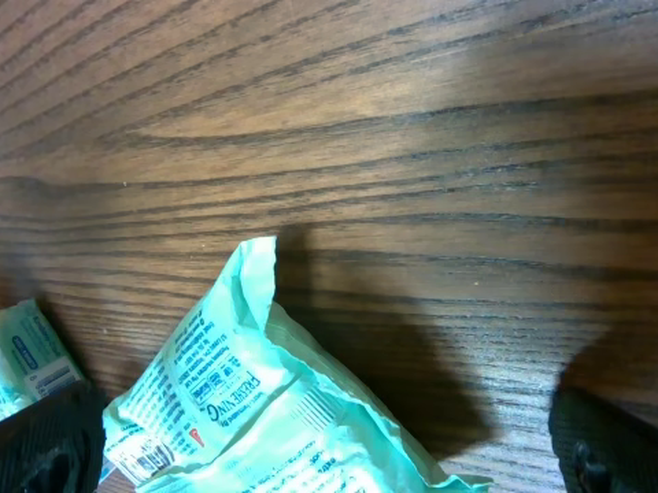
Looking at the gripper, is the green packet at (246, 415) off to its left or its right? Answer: left
